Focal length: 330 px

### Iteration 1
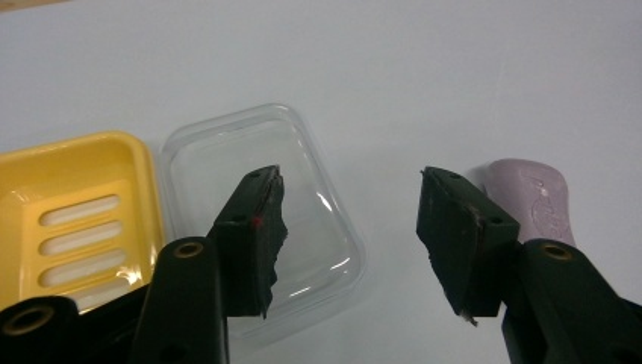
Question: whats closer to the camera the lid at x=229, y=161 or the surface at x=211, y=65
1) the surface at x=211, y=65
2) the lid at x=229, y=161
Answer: 2)


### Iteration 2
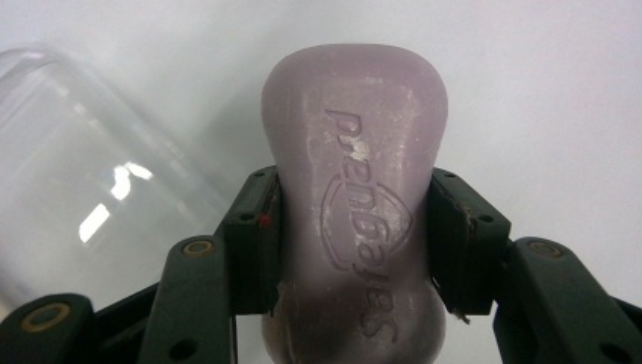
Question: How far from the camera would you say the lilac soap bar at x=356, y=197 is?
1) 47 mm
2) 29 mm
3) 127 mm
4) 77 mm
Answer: 4)

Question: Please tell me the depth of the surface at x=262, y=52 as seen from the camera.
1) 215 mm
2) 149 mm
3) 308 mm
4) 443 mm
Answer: 2)


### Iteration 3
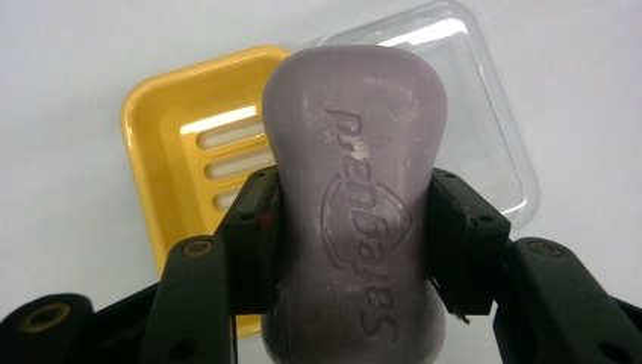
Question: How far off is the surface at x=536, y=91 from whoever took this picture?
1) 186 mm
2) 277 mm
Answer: 1)

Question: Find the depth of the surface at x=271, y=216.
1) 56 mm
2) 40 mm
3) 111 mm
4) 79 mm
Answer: 4)

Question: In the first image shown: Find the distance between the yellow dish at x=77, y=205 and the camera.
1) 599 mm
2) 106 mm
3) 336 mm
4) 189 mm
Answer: 4)

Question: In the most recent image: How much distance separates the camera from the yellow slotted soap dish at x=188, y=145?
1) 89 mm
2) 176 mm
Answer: 2)

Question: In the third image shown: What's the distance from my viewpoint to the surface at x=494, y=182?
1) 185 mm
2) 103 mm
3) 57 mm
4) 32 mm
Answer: 1)

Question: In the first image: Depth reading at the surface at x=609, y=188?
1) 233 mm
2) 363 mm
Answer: 1)

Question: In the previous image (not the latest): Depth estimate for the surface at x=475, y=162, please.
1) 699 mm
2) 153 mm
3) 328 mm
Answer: 2)

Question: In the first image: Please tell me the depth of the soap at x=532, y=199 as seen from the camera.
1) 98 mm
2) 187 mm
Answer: 2)

